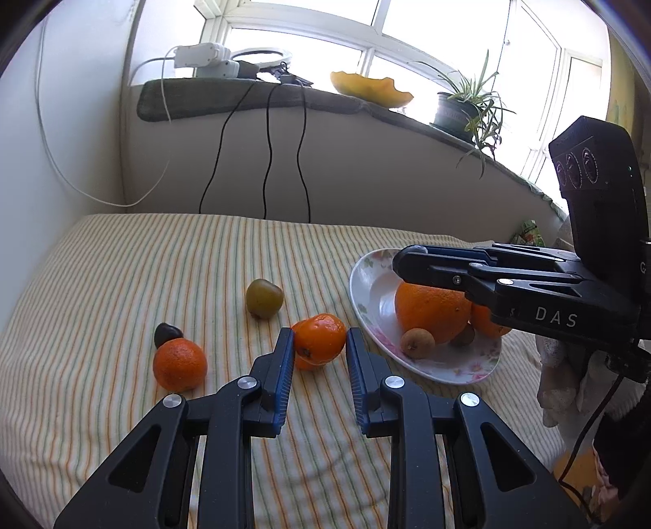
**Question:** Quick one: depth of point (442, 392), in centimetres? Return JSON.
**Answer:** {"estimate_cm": 17.8}

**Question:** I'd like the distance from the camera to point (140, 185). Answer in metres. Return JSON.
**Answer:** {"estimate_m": 0.381}

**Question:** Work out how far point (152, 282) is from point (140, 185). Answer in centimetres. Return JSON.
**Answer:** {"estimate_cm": 31.9}

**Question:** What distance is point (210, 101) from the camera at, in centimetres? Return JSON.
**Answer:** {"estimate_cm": 32.5}

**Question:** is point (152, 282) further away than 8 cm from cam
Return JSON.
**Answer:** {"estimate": true}

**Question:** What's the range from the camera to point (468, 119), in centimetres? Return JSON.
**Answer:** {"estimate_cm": 38.4}

